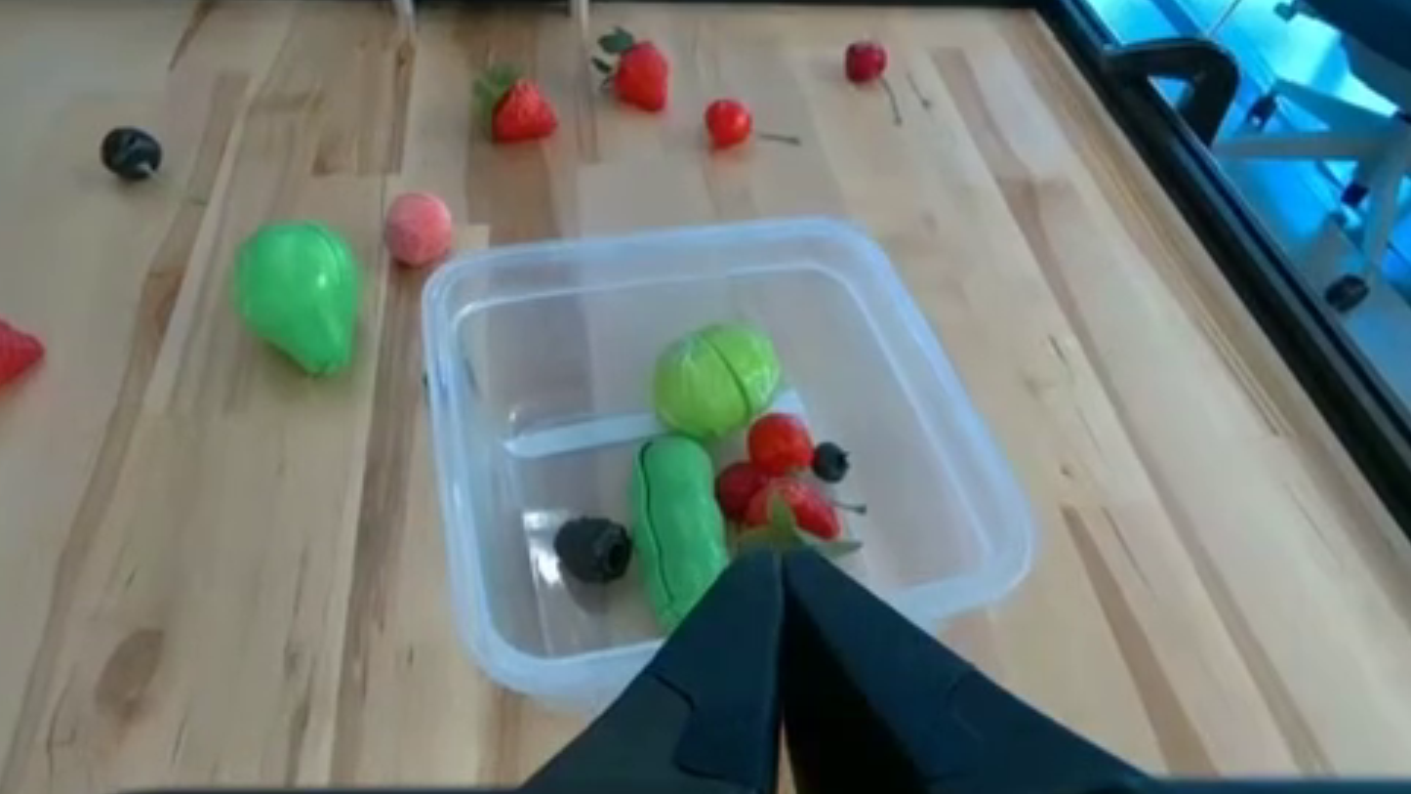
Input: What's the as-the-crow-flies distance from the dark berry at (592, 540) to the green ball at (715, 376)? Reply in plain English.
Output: They're about 79 millimeters apart.
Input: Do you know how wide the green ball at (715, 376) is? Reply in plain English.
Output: About 51 millimeters, judging by the image.
